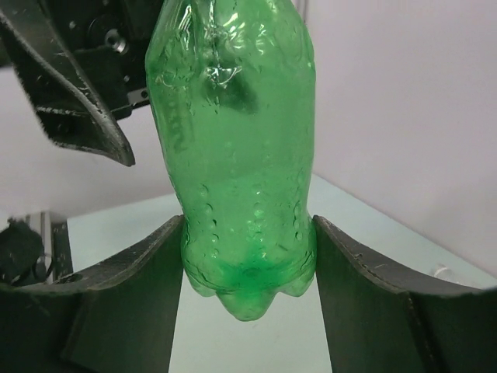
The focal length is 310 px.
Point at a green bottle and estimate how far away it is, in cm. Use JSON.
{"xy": [231, 71], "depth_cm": 9.0}
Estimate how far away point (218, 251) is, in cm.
11.4
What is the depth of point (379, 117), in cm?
73.7
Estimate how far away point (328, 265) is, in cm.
11.8
